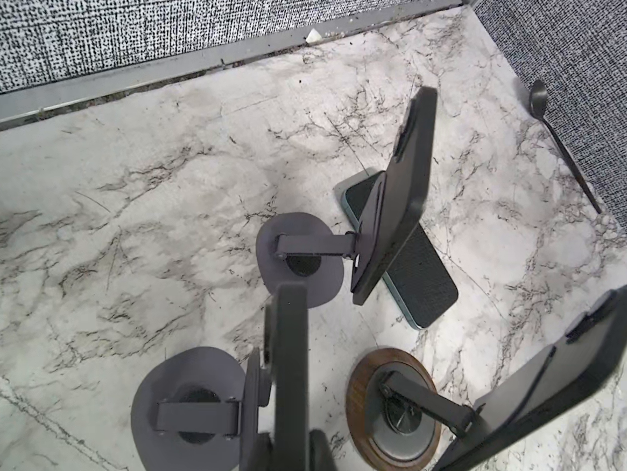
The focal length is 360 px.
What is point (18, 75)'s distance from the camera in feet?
0.88

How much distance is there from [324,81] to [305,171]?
11.6 centimetres

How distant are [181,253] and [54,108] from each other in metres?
0.15

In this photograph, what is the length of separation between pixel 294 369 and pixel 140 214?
234 millimetres

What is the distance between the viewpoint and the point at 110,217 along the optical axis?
0.26 m

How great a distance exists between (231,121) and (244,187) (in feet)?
0.21

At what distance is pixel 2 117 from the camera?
25.6 centimetres

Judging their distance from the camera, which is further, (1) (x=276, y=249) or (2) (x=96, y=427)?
(1) (x=276, y=249)

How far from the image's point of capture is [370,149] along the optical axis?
15.95 inches

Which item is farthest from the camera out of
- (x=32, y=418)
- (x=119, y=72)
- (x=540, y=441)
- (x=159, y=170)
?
(x=540, y=441)

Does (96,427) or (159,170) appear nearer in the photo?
(96,427)

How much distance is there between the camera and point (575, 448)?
0.39 metres

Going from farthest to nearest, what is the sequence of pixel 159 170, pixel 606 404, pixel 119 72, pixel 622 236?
pixel 622 236
pixel 606 404
pixel 119 72
pixel 159 170

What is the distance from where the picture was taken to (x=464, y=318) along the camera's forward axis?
38.4cm

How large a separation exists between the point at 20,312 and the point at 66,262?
3.9cm

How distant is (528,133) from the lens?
22.16 inches

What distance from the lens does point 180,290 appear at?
0.26 m

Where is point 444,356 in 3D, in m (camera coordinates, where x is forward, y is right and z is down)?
(0.357, 0.124, 0.109)

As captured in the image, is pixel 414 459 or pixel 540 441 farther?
pixel 540 441

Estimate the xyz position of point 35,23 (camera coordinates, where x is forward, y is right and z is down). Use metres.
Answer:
(0.251, -0.204, -0.144)

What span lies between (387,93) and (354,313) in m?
0.26

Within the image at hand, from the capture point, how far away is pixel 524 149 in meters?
0.54

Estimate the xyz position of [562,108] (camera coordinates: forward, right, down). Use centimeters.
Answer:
(64.9, 41.0, -19.6)
